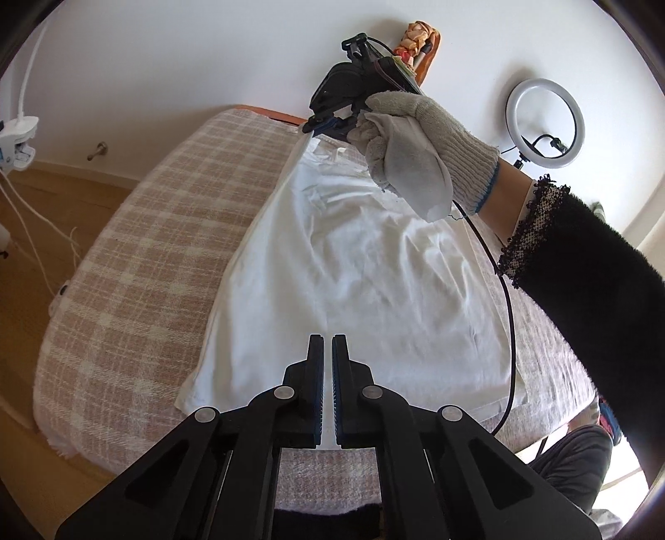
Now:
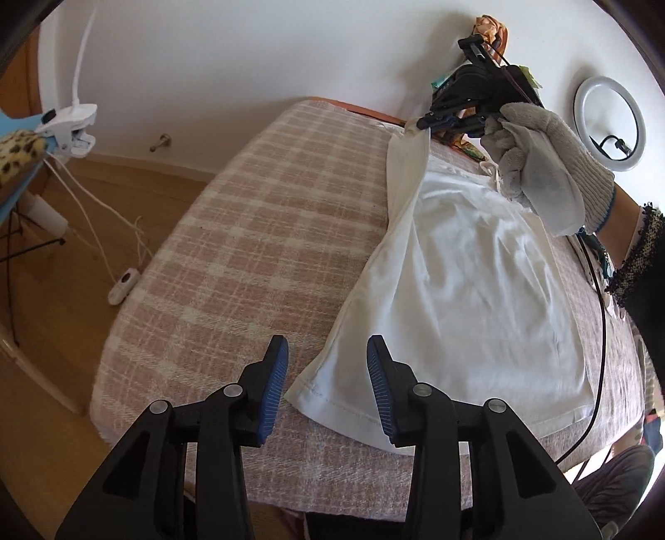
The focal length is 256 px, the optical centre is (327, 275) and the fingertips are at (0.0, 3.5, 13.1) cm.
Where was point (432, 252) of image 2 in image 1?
[328, 254]
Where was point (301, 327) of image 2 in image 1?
[195, 328]
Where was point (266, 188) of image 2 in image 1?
[175, 200]
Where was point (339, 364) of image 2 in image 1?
[216, 371]
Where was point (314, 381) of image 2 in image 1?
[194, 388]
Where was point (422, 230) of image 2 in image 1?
[321, 233]
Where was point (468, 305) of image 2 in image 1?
[364, 303]
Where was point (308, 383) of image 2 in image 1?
[190, 391]
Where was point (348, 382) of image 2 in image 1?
[223, 388]
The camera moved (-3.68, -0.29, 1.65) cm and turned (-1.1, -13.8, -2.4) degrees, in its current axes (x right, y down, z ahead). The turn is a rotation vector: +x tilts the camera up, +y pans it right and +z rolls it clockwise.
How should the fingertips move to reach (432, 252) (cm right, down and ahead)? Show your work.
Same point in image 1: (328, 254)
Lens distortion: too large to triangulate
Estimated depth ~ 21.9 cm
Right of the camera ~ 9.5 cm
Down from the camera ~ -2.1 cm
Offset = (right, down, depth) - fingertips = (9.5, -2.1, 21.9) - (0.0, 3.5, 13.1) = (9.5, -5.6, 8.8) cm
Would closing now pinch that exact spot? no
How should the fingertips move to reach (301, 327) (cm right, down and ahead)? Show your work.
Same point in image 1: (195, 328)
Lens distortion: too large to triangulate
Estimated depth ~ 16.4 cm
Right of the camera = (x - centre x) * depth / focal length = (301 - 327) * 16.4 / 256 = -1.7 cm
Down from the camera = (y - centre y) * depth / focal length = (327 - 275) * 16.4 / 256 = 3.3 cm
Offset = (right, down, depth) - fingertips = (-1.7, 3.3, 16.4) - (0.0, 3.5, 13.1) = (-1.7, -0.2, 3.3) cm
Would closing now pinch that exact spot? no
